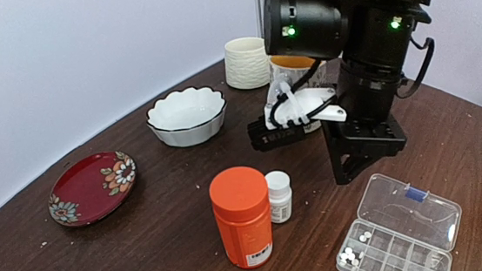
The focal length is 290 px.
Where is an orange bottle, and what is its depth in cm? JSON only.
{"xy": [239, 195], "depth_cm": 24.7}
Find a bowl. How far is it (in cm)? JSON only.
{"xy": [185, 118], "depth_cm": 51.9}
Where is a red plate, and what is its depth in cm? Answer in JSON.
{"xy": [96, 185], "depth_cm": 42.6}
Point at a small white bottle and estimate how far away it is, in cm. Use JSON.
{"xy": [277, 179], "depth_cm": 32.0}
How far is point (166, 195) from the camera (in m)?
0.404
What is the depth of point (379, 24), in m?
0.188
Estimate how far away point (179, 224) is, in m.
0.365
